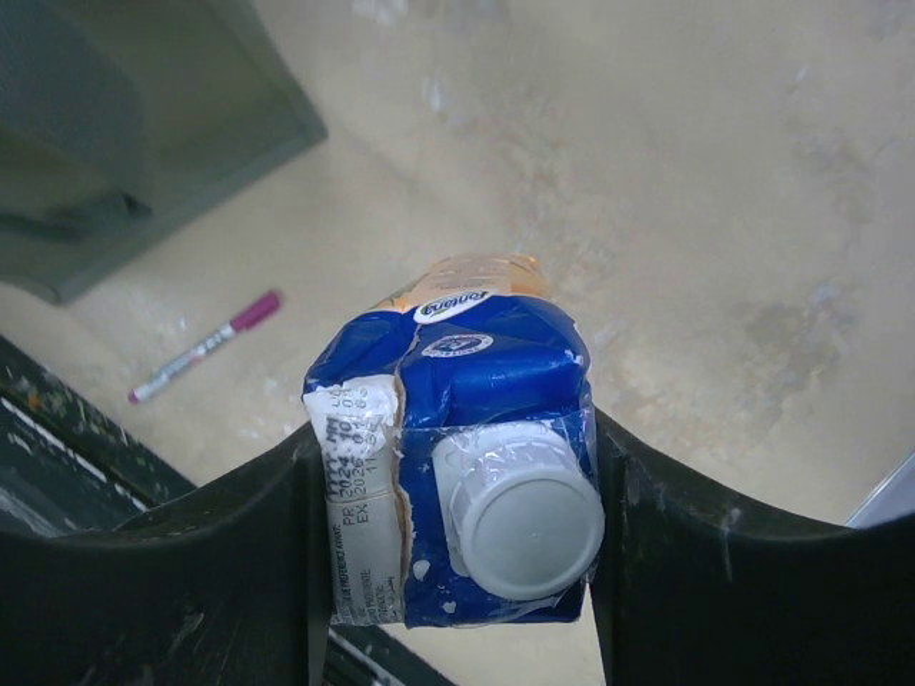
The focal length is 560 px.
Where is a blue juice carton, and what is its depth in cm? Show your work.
Pixel: (446, 399)
Endpoints: (323, 456), (593, 431)
Span in pixels = sqrt((593 - 323)^2 + (456 - 431)^2) = 271 px
True span ≈ 5.5 cm
Distance = focal length * true span / span in pixels = 560 * 5.5 / 271 = 11.4 cm
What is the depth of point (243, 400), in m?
0.445
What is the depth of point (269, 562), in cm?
8.0
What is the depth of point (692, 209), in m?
0.441
